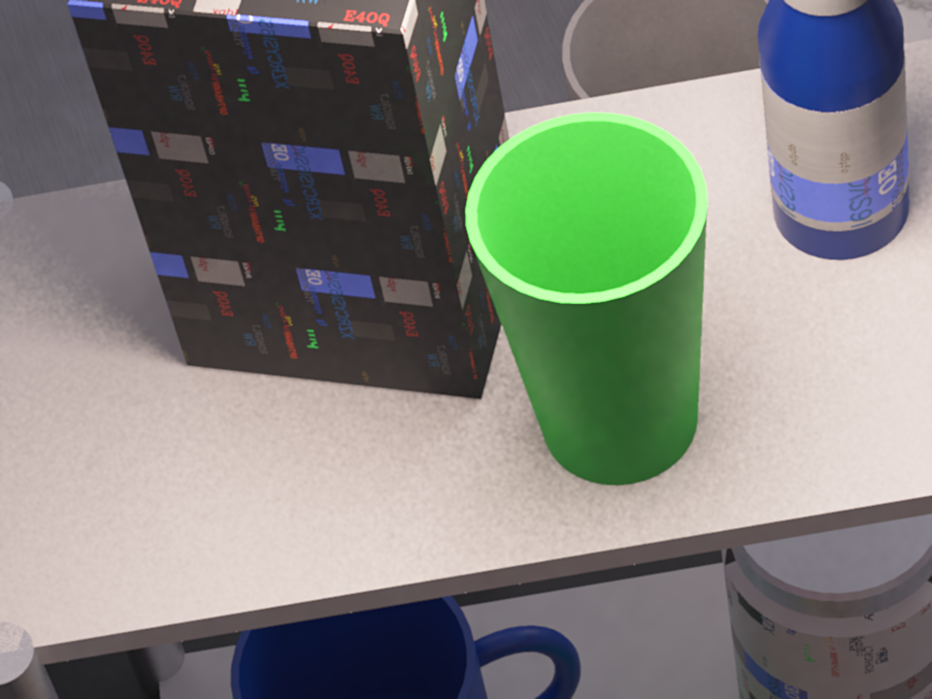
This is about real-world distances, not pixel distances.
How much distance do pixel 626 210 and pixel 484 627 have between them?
1.241 ft

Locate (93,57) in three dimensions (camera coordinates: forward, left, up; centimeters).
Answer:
(92.4, 10.3, 8.1)

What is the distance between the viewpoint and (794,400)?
100.6cm

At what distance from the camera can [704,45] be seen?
4.645 ft

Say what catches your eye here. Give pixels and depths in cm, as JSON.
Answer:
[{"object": "cup", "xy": [594, 238], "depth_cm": 98.0}]

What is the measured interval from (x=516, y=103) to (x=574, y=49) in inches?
51.33

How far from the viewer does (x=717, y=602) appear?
130.7cm

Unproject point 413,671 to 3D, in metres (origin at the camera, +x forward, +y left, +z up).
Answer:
(1.281, 0.020, -0.123)

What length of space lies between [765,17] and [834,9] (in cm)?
3.1

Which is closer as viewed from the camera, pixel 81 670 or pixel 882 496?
pixel 882 496

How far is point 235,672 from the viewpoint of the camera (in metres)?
1.204

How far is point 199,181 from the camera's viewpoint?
3.151 feet

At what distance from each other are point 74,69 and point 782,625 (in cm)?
169.7

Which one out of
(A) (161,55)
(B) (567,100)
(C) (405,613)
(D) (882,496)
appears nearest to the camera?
(A) (161,55)

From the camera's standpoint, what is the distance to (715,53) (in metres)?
1.418

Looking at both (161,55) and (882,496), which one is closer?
(161,55)

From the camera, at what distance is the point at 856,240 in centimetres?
102.7

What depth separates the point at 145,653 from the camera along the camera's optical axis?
1.301 meters
